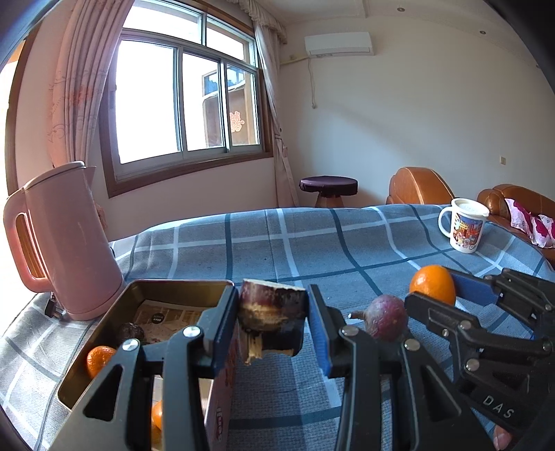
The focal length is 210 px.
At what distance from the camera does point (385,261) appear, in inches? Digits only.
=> 13
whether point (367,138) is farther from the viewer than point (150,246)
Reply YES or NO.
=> YES
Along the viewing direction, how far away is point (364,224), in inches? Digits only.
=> 15
